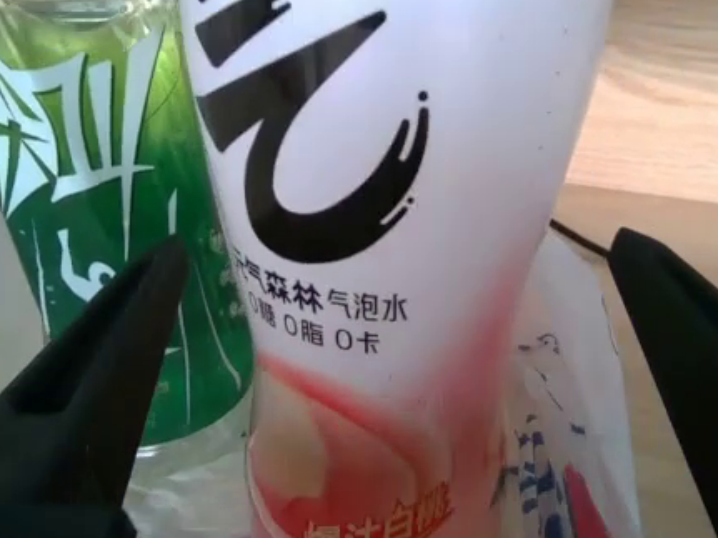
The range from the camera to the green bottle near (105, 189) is 13.7 centimeters.
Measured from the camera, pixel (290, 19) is 6.3 centimeters away.
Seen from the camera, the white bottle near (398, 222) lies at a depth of 7.4 centimeters.
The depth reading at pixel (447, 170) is 7.1 centimeters.
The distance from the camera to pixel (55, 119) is 12.4 centimeters.
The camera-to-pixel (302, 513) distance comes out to 11.3 centimeters.
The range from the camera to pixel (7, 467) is 6.4 centimeters.
